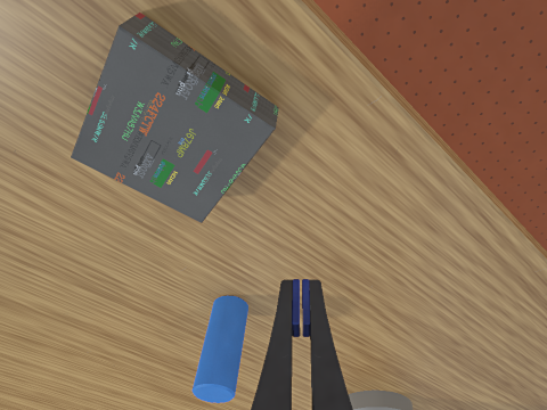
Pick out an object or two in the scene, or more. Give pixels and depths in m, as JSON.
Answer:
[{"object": "box", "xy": [171, 121], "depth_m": 0.165}, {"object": "cylinder", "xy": [221, 351], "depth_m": 0.254}]

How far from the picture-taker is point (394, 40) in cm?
93.1

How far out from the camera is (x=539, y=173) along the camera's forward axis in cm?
115.2

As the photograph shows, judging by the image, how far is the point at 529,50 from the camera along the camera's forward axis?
913 mm

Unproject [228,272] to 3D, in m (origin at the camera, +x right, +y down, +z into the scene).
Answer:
(-0.033, 0.052, 0.272)

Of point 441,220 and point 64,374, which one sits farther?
point 64,374

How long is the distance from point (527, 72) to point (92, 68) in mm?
1146

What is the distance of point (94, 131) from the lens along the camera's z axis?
173 mm

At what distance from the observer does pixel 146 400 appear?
0.45 m

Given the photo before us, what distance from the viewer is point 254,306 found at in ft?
0.98

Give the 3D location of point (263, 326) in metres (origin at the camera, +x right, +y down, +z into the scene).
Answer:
(-0.008, 0.108, 0.318)

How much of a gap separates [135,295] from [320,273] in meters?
0.16

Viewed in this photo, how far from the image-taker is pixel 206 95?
15.6 centimetres

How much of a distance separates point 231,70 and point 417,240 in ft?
0.53

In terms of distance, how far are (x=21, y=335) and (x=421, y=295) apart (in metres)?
0.38

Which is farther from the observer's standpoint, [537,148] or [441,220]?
[537,148]

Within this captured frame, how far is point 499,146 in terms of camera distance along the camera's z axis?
1.10 m

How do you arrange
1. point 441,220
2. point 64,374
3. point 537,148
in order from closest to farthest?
1. point 441,220
2. point 64,374
3. point 537,148
